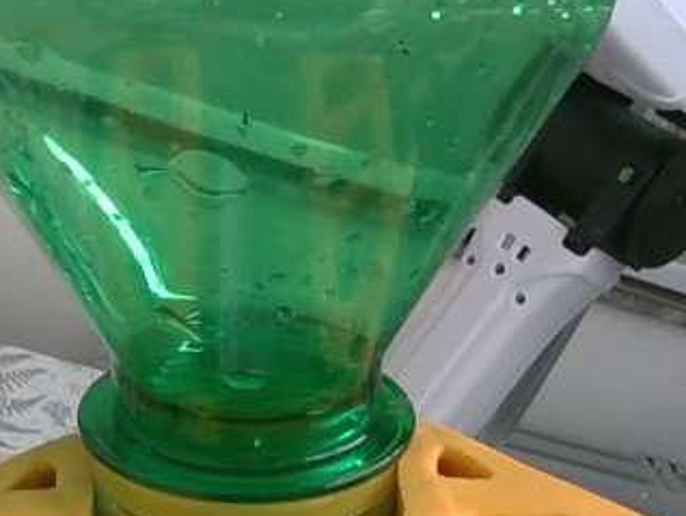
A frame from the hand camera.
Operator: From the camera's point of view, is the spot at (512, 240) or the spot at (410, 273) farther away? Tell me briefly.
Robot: I'd go with the spot at (512, 240).
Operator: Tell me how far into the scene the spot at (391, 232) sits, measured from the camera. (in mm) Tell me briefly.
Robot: About 69 mm from the camera.
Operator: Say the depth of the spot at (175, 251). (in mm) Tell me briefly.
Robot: Looks like 66 mm.
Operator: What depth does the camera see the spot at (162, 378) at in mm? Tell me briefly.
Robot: About 73 mm from the camera.
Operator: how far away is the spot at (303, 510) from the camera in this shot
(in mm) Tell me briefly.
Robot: Its depth is about 75 mm.
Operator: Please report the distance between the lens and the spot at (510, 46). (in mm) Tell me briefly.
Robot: The spot at (510, 46) sits about 64 mm away.
